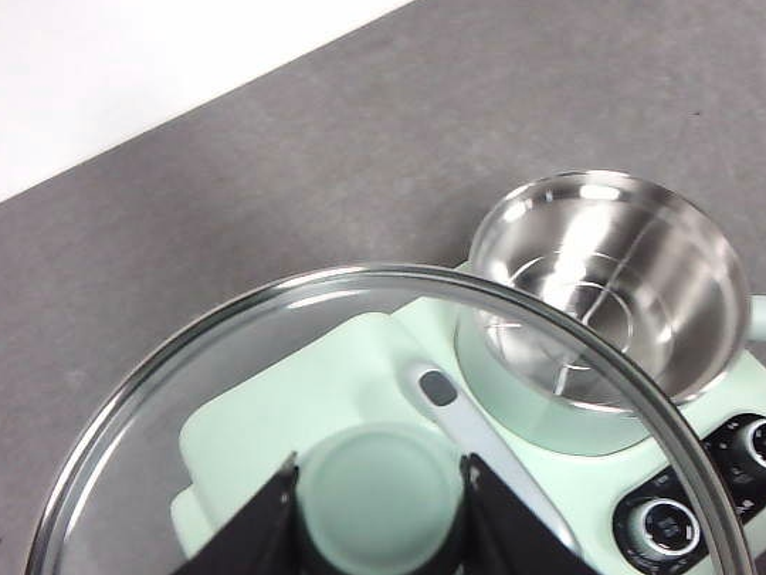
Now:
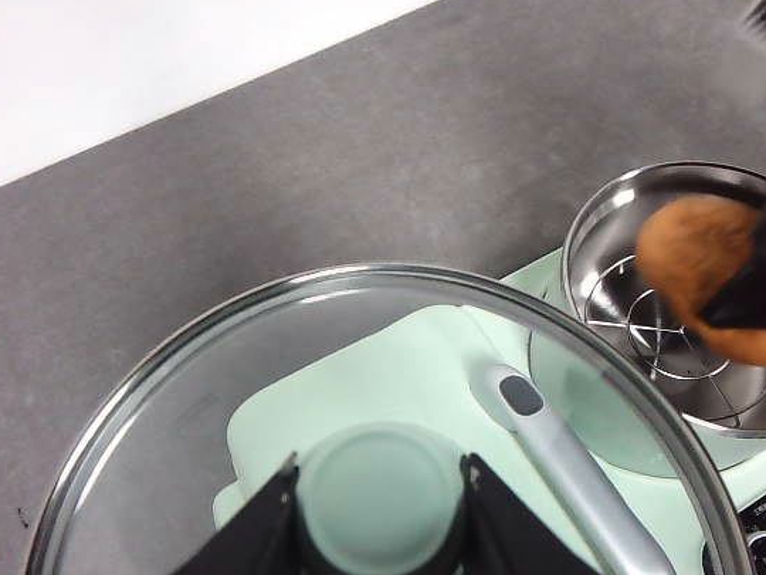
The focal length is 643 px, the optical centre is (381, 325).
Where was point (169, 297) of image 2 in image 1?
[123, 319]
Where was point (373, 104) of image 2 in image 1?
[309, 126]
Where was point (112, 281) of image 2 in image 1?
[69, 308]
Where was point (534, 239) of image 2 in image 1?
[463, 245]
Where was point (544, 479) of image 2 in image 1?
hidden
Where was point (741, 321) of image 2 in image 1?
moved
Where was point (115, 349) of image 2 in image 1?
[74, 372]
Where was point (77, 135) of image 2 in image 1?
[28, 171]
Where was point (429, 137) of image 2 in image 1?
[362, 154]
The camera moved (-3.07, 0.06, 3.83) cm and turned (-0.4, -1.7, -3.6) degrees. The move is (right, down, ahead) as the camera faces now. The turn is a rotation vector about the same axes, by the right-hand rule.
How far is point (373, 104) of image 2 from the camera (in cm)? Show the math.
In image 1: (309, 126)
Lens distortion: small
Without the rotation = (309, 126) rotated by (0.4, 1.7, 3.6) degrees = (341, 118)
Parallax in x = 341 - 373 = -32 px
Pixels from centre = 341 - 381 = -40 px
Depth = (focal length · move right - pixels from centre · move ahead) / parallax = (643 · (-3.07) - (-40) · 3.83) / (-32) = (-1974.01 - (-153.2)) / (-32) = -1820.81 / (-32) = 56.9 cm
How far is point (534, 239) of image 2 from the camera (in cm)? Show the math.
In image 1: (463, 245)
Lens distortion: small
Without the rotation = (463, 245) rotated by (0.4, 1.7, 3.6) degrees = (488, 246)
Parallax in x = 488 - 534 = -46 px
Pixels from centre = 488 - 381 = 107 px
Depth = (focal length · move right - pixels from centre · move ahead) / parallax = (643 · (-3.07) - 107 · 3.83) / (-46) = (-1974.01 - 409.81) / (-46) = -2383.82 / (-46) = 51.8 cm
